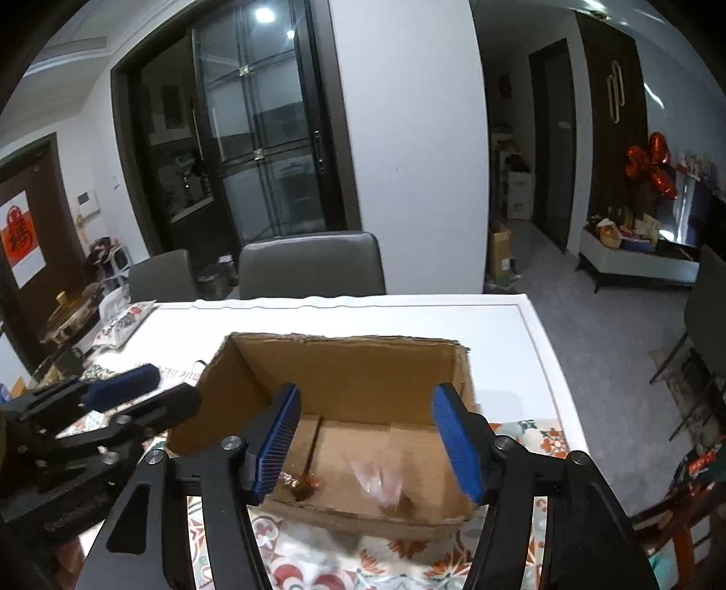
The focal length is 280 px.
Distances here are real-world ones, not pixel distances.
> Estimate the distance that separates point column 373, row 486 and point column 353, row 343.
Approx. 6.4 inches.
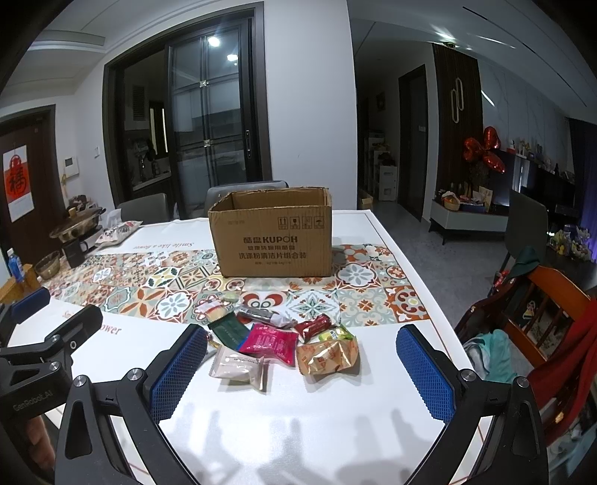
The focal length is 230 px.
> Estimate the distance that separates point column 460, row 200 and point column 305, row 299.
Approx. 92.8 inches.
